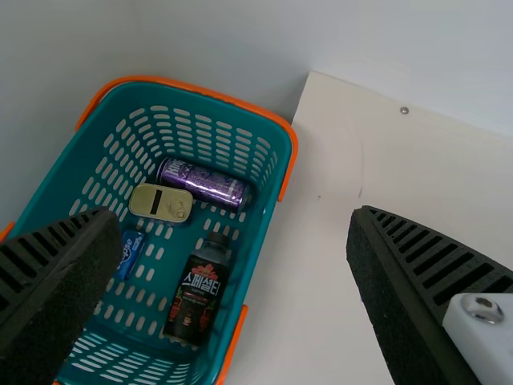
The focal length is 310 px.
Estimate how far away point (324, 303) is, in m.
0.39
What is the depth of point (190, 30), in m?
0.53
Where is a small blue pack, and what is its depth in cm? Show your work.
Position in the image: (129, 252)
Edge pixels: (122, 279), (134, 231)
Span in the image = sqrt((134 - 122)^2 + (279 - 231)^2) = 49 px
Actual span ≈ 7.7 cm
Depth = focal length * actual span / span in the image = 310 * 7.7 / 49 = 48.7 cm
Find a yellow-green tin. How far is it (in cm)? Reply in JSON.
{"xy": [160, 203], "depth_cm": 51.4}
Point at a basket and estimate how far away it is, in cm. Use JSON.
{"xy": [276, 188], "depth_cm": 37.3}
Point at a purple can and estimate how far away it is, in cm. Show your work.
Position in the image: (203, 183)
Edge pixels: (160, 170), (246, 198)
Span in the image = sqrt((246 - 160)^2 + (198 - 170)^2) = 90 px
Actual span ≈ 15.3 cm
Depth = focal length * actual span / span in the image = 310 * 15.3 / 90 = 52.7 cm
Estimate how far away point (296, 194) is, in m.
0.44
